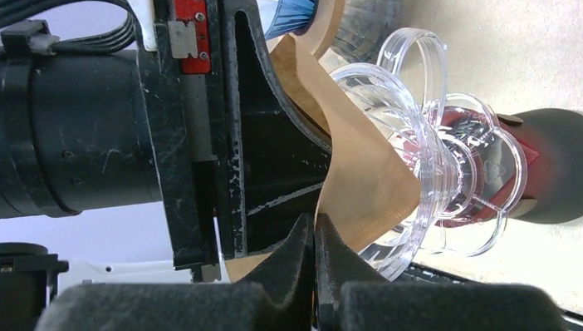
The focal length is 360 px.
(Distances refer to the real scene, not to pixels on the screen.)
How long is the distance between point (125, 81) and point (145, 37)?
0.025 metres

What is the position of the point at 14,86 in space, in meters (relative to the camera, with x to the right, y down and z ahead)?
(-0.080, -0.023, 0.111)

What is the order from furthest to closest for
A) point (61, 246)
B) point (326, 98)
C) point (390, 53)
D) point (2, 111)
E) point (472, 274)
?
1. point (61, 246)
2. point (472, 274)
3. point (390, 53)
4. point (326, 98)
5. point (2, 111)

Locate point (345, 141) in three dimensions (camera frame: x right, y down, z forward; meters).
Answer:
(0.020, -0.009, 0.136)

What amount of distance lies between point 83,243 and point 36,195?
625mm

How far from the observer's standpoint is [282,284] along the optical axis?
0.077 metres

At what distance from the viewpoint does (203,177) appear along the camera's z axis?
0.128 m

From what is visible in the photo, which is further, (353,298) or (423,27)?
(423,27)

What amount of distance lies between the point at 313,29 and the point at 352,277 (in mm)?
342

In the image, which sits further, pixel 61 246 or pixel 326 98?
pixel 61 246

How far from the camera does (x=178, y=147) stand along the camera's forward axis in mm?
110

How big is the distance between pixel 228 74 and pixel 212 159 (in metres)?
0.028

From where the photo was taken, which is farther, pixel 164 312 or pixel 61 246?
pixel 61 246

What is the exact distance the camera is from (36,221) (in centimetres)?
62.4

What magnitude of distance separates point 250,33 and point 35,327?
1.104ft

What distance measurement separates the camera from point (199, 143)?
0.116m

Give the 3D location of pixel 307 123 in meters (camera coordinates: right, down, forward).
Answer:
(0.006, -0.016, 0.137)

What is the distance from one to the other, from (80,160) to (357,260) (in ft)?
0.289

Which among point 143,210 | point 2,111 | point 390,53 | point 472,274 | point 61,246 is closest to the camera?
point 2,111

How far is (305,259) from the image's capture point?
0.312 feet

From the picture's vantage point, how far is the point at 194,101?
0.361 ft

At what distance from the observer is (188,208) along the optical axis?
12.1 centimetres

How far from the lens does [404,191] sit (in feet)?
0.464
